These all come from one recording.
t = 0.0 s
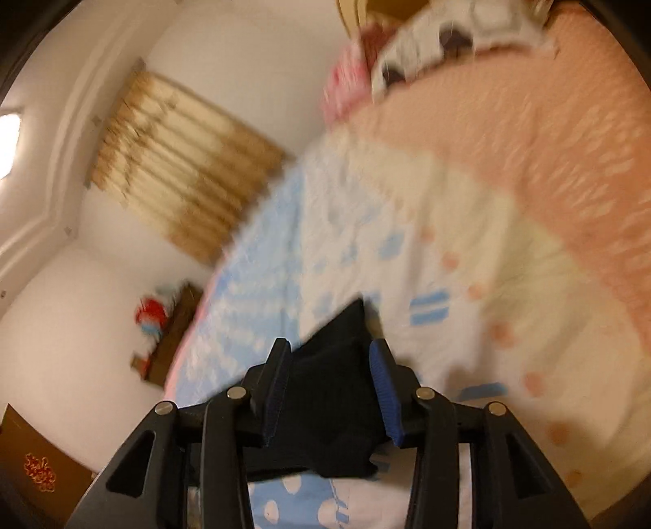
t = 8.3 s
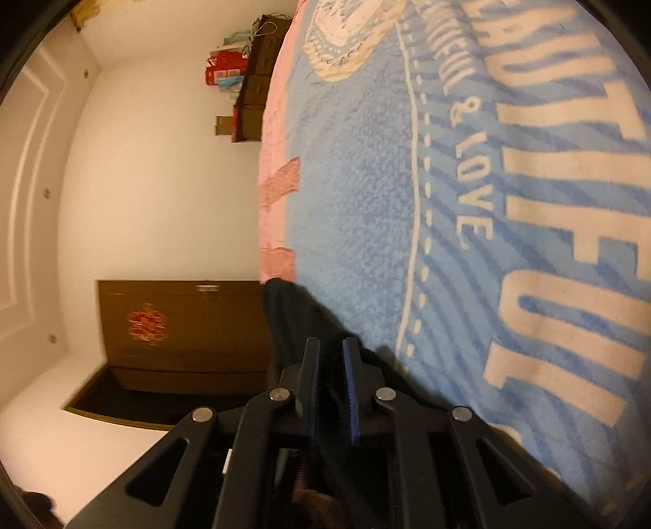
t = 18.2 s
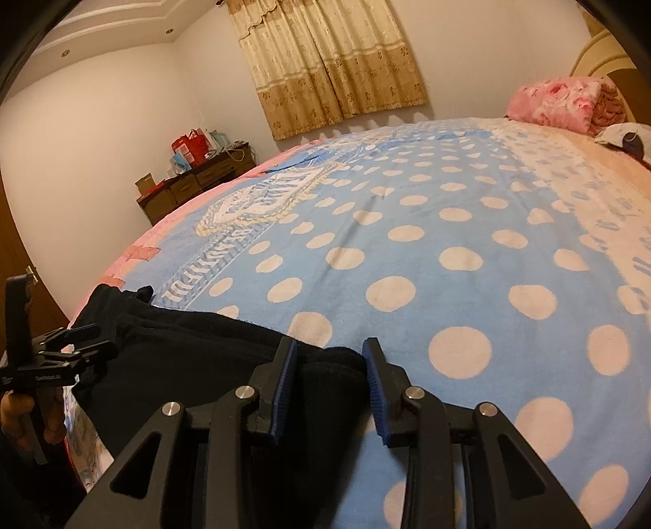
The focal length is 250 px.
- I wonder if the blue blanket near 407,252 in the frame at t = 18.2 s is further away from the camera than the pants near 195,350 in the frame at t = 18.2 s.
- yes
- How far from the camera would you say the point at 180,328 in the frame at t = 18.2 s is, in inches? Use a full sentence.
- Along the camera's viewing axis, the point at 180,328 in the frame at t = 18.2 s is 6.8in out.
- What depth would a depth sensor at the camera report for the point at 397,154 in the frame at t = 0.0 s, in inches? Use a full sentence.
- The distance from the camera to the point at 397,154 in the frame at t = 0.0 s is 11.2in.
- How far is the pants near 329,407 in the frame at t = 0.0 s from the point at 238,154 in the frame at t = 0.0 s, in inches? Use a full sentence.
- As the crow flies, the pants near 329,407 in the frame at t = 0.0 s to the point at 238,154 in the frame at t = 0.0 s is 92.8in.
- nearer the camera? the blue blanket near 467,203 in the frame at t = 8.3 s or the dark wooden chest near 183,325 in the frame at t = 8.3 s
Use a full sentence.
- Out of the blue blanket near 467,203 in the frame at t = 8.3 s and the dark wooden chest near 183,325 in the frame at t = 8.3 s, closest to the camera is the blue blanket.
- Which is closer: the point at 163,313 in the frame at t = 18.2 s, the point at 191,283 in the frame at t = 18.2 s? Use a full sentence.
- Weighing the point at 163,313 in the frame at t = 18.2 s against the point at 191,283 in the frame at t = 18.2 s for camera distance, the nearer is the point at 163,313 in the frame at t = 18.2 s.
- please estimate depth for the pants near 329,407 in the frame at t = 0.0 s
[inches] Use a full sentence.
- The camera is separated from the pants near 329,407 in the frame at t = 0.0 s by 5.4in.
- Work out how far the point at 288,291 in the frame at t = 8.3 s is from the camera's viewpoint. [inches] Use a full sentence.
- The depth of the point at 288,291 in the frame at t = 8.3 s is 9.8in.
